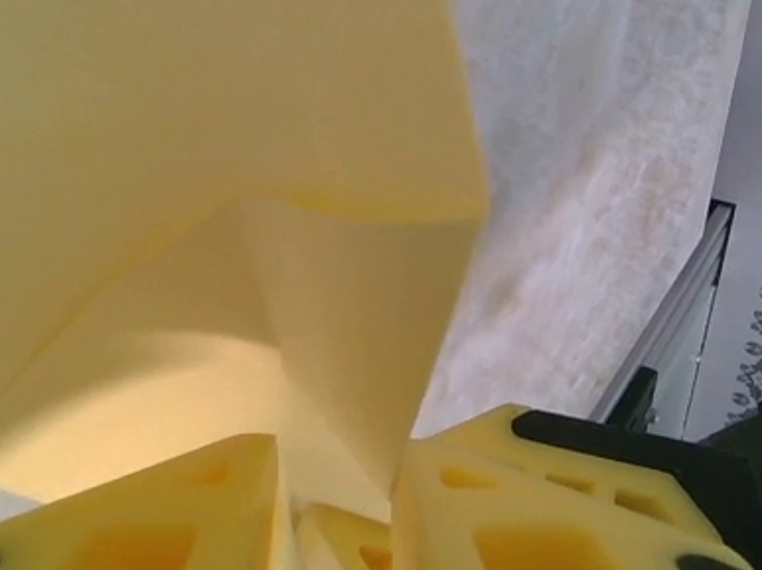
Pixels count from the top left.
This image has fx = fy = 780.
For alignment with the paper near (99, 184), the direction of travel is left.
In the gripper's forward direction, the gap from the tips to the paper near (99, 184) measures thirty millimetres.
